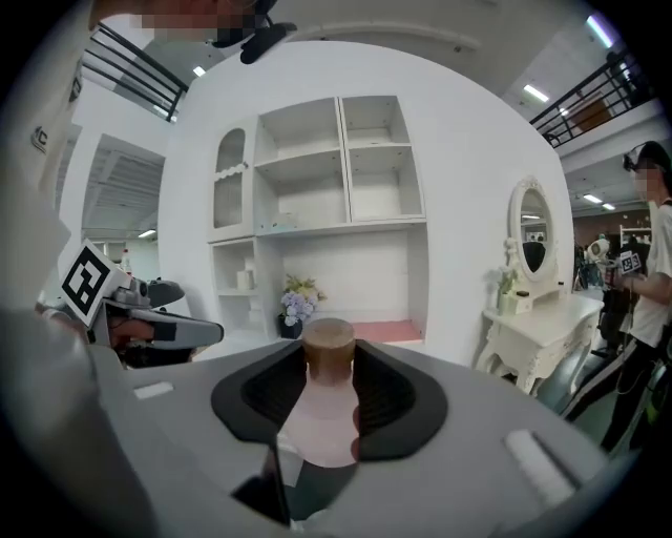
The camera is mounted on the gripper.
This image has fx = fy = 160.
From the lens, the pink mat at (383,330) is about seventy-three centimetres away.
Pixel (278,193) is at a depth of eighty-four centimetres.
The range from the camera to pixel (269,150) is seventy-two centimetres.
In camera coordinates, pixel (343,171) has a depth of fifty-six centimetres.
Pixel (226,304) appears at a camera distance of seventy-four centimetres.
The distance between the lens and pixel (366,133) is seventy-five centimetres.
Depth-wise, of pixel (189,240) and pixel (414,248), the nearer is pixel (414,248).
